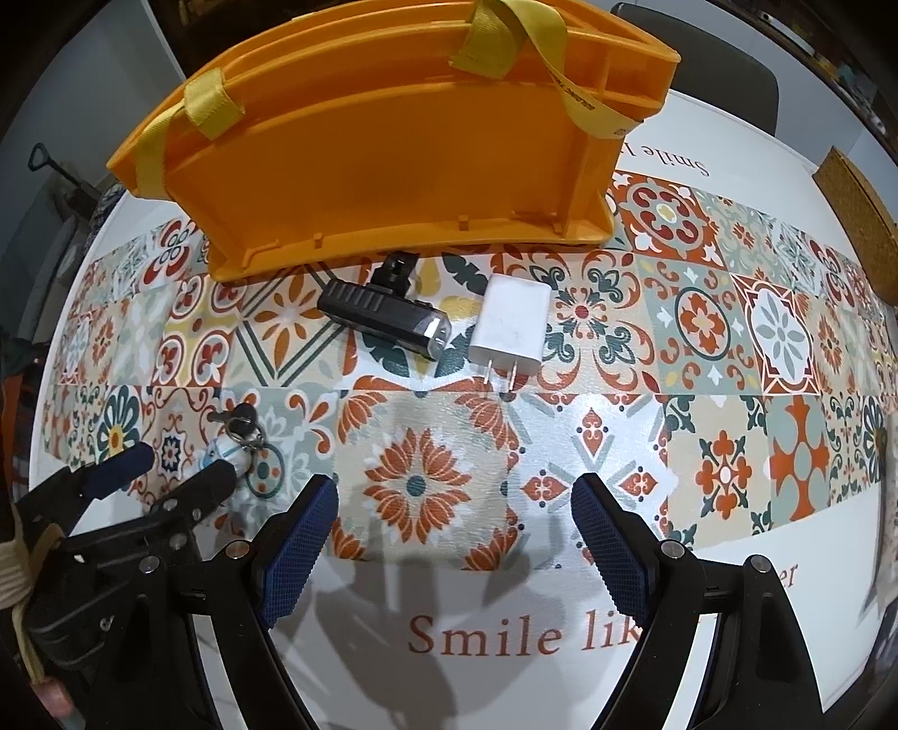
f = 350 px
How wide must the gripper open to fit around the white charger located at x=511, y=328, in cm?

3.6 cm

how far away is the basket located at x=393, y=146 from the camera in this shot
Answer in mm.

136 mm

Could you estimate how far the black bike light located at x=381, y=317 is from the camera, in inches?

6.6 in

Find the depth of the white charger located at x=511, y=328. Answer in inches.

6.6 in

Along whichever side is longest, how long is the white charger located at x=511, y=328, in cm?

5.1 cm

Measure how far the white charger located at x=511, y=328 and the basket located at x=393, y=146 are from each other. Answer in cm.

11.0 cm

